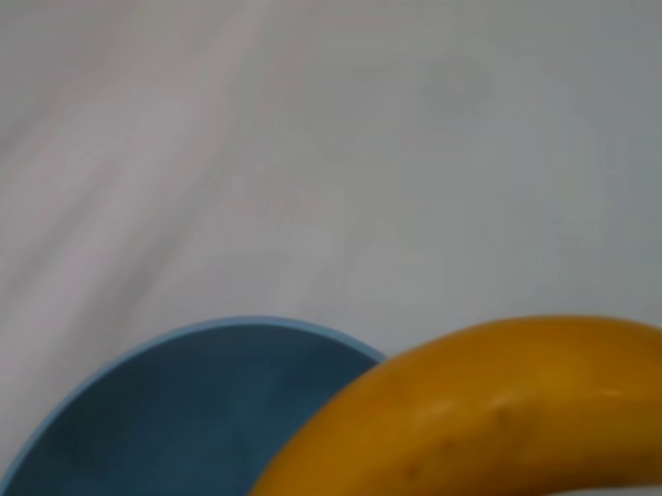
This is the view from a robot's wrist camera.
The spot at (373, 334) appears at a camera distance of 0.257 metres.
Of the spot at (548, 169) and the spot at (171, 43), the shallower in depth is the spot at (548, 169).
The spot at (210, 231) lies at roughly 0.288 metres from the camera.
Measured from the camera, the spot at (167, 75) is 0.323 metres away.
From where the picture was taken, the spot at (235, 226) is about 0.287 metres away.
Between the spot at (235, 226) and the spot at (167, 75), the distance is 0.095 metres.
